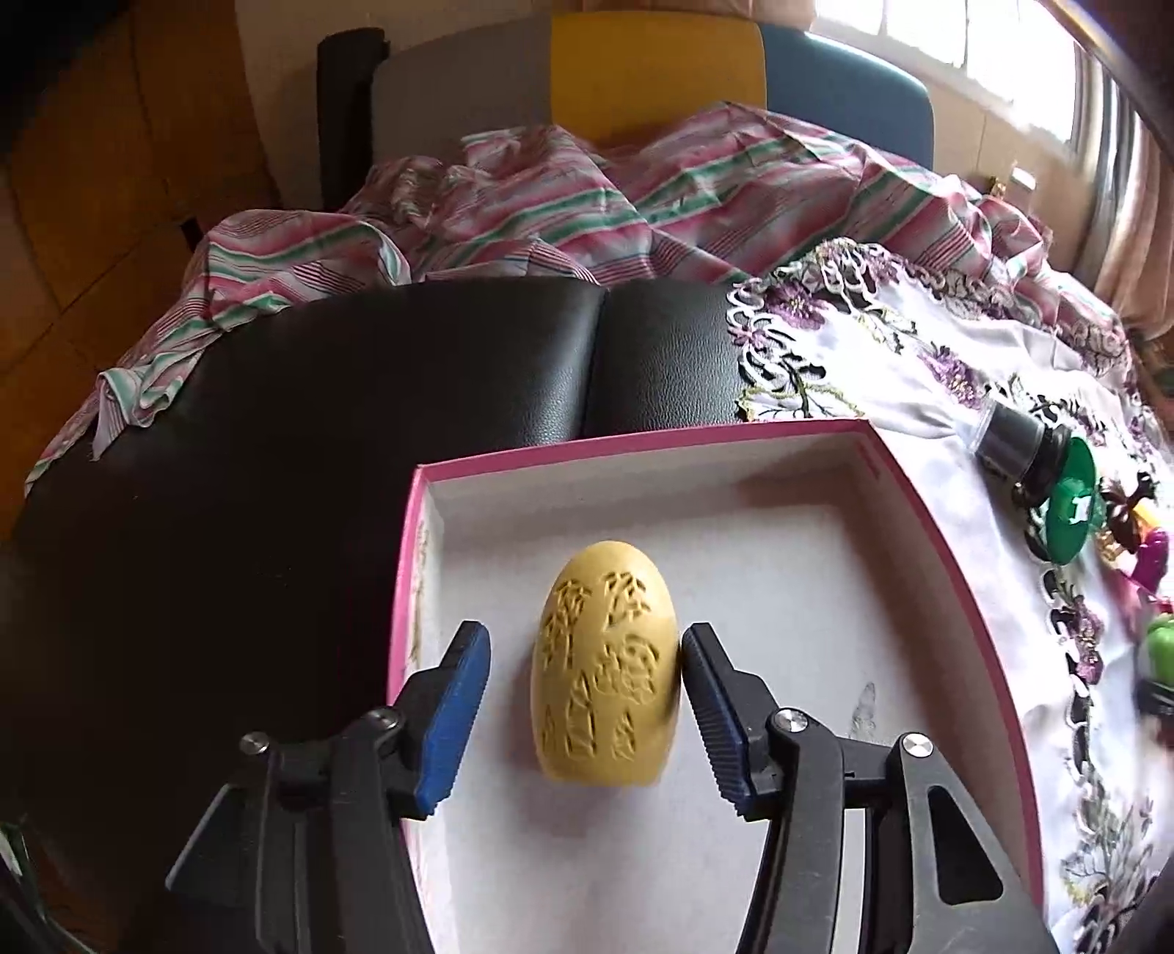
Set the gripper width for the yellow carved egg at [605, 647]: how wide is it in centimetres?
3.8
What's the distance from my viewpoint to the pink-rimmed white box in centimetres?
16.4
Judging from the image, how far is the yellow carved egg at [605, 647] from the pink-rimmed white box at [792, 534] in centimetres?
10.0
